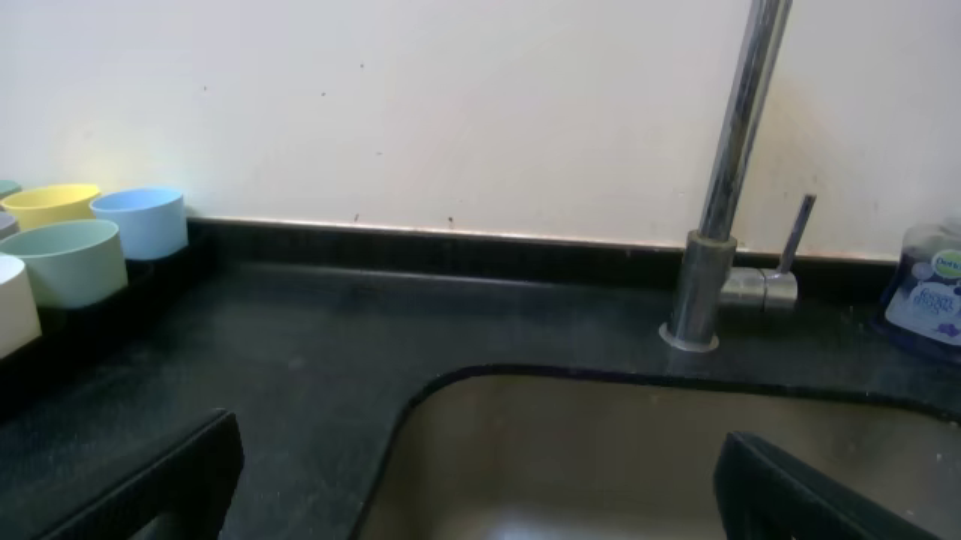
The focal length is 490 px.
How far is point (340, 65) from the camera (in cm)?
45.8
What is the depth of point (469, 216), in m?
0.510
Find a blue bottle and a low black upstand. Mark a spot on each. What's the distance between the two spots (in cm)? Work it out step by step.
Blue bottle: at (928, 285), depth ≈ 40.4 cm
Low black upstand: at (449, 245), depth ≈ 51.3 cm
Difference across the image ≈ 40.5 cm
Depth difference = 51.3 - 40.4 = 10.9 cm
Distance = sqrt(difference across the image^2 + depth difference^2) = sqrt(40.5^2 + 10.9^2) = 41.9 cm
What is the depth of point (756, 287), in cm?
39.4
